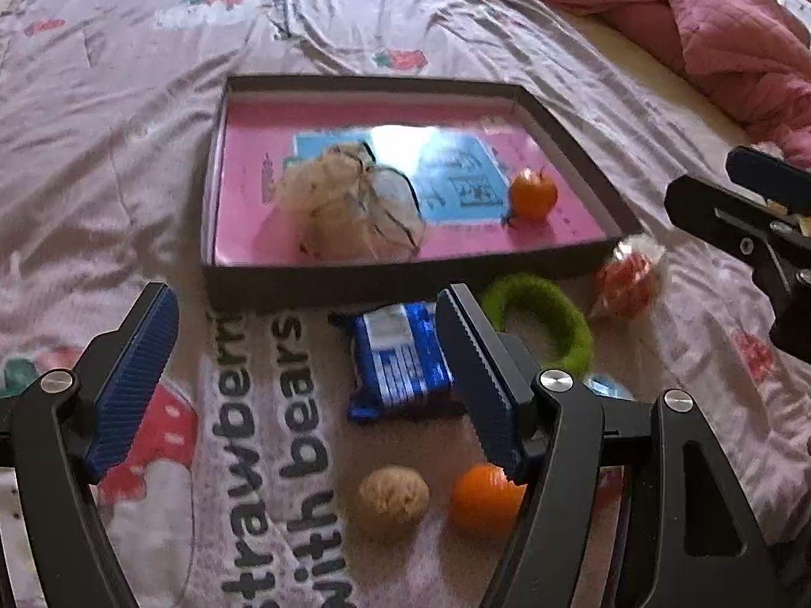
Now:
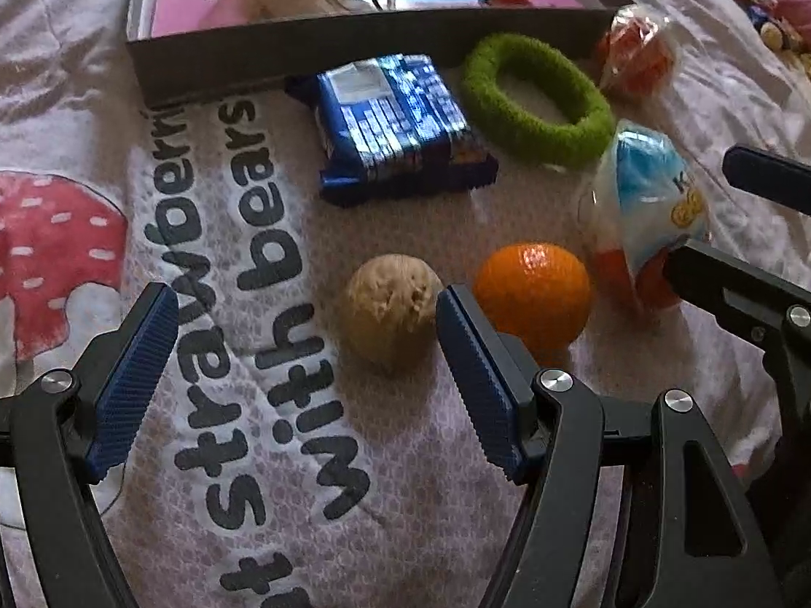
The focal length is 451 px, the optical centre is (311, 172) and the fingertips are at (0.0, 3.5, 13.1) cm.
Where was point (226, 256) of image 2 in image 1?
[272, 452]
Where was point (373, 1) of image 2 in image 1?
[408, 235]
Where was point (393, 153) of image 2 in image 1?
[407, 396]
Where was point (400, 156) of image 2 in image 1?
[411, 399]
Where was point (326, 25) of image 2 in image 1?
[366, 270]
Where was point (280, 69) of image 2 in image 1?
[325, 300]
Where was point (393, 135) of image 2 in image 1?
[408, 380]
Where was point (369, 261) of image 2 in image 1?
[378, 470]
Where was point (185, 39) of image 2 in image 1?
[249, 270]
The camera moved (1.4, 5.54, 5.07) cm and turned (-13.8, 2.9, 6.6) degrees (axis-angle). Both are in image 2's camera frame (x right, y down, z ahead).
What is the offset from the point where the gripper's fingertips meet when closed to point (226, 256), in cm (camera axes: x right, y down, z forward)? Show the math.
In image 1: (272, 452)
Lens distortion: too large to triangulate
Depth by eye ≈ 15.1 cm
Right of the camera = (x - centre x) × depth / focal length = (226 - 311) × 15.1 / 451 = -2.8 cm
Down from the camera = (y - centre y) × depth / focal length = (256 - 172) × 15.1 / 451 = 2.8 cm
Offset = (right, down, depth) - fingertips = (-2.8, 2.8, 15.1) - (0.0, 3.5, 13.1) = (-2.8, -0.7, 2.0) cm
Is that point where the fingertips would close? no
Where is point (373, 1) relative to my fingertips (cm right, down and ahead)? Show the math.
In image 1: (408, 235)
Lens distortion: too large to triangulate
Depth by eye ≈ 21.2 cm
Right of the camera ≈ 3.1 cm
Down from the camera ≈ -8.6 cm
Offset = (right, down, depth) - fingertips = (3.1, -8.6, 21.2) - (0.0, 3.5, 13.1) = (3.1, -12.1, 8.1) cm
Is that point where the fingertips would close? no
